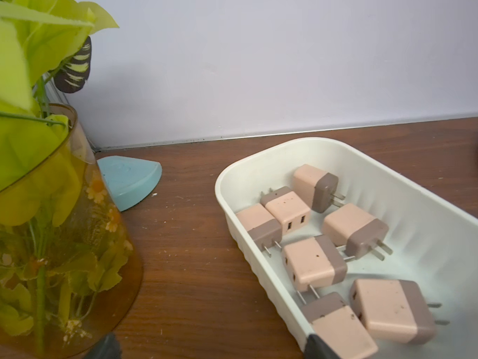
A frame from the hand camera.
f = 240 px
From the end effector fingertips to the white bin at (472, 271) it is two hundred twenty-three millimetres.
